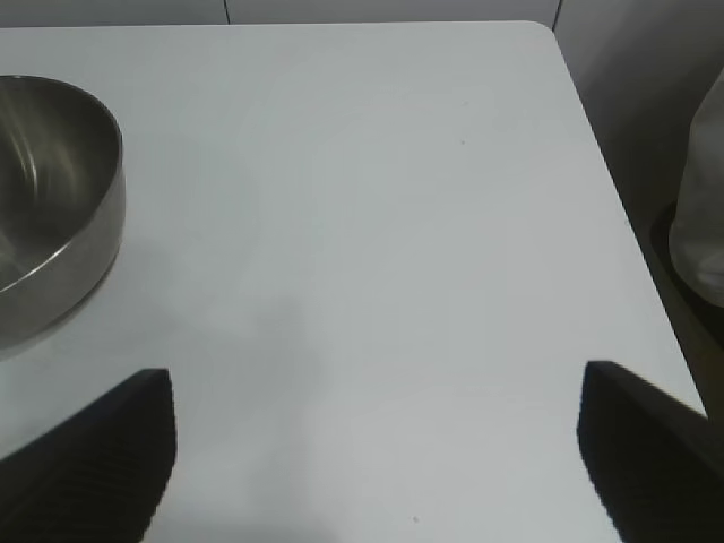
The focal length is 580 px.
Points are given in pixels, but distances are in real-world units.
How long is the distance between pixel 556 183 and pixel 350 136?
7.30 inches

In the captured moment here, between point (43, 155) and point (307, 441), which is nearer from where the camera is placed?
point (307, 441)

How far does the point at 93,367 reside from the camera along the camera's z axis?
1.214 ft

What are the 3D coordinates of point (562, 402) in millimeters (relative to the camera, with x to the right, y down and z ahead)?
(121, 88, 359)

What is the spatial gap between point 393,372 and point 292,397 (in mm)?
65

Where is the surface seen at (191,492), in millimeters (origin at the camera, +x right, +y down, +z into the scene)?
(-95, 128, 320)

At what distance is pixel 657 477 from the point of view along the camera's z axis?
94 millimetres

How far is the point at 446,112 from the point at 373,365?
0.941 feet

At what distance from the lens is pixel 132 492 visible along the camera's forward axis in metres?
0.103

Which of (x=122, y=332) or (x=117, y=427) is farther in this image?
(x=122, y=332)

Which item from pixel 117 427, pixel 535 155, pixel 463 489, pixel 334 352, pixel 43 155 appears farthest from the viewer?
pixel 535 155

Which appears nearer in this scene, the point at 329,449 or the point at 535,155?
the point at 329,449

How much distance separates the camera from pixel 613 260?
43.6cm

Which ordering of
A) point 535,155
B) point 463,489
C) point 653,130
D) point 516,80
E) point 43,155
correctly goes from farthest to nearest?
1. point 653,130
2. point 516,80
3. point 535,155
4. point 43,155
5. point 463,489

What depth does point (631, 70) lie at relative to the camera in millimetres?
736

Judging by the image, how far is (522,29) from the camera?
66.2 centimetres

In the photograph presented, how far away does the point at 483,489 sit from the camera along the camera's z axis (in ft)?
1.063

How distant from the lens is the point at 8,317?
327 mm

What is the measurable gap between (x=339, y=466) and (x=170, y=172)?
29.2cm

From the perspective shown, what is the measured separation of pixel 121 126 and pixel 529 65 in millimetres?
411

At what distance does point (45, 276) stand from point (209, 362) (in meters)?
0.107

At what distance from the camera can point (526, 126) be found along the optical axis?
1.783ft

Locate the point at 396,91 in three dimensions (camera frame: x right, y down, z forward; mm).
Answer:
(31, -167, 578)
